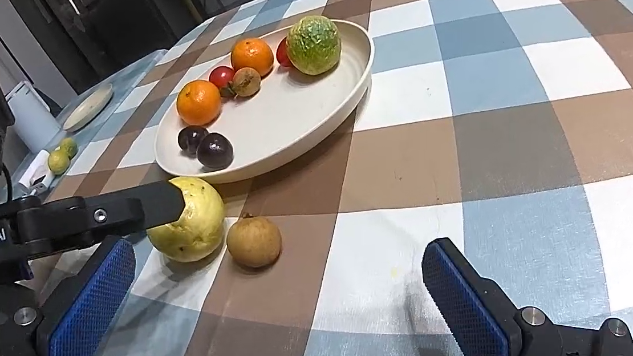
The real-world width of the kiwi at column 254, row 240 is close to 2.9 centimeters.
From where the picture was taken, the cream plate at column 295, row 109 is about 27.6 centimeters away.
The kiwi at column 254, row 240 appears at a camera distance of 16.9 centimeters.
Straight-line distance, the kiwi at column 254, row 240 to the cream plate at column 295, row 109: 13.3 centimeters.
